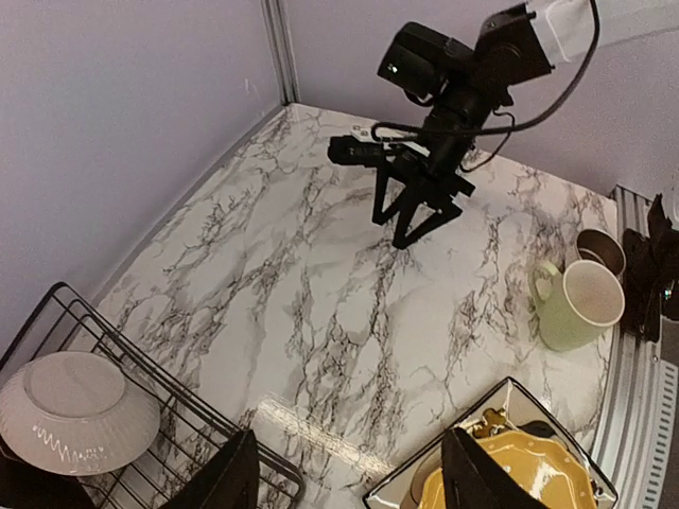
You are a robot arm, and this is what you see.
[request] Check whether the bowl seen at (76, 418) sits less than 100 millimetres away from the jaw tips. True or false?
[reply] False.
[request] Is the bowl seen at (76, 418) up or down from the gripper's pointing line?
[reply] Down.
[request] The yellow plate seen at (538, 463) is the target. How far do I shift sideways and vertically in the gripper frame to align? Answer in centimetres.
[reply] Right by 19.8 centimetres, down by 22.4 centimetres.
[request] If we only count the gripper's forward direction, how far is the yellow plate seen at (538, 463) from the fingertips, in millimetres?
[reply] 122 millimetres.
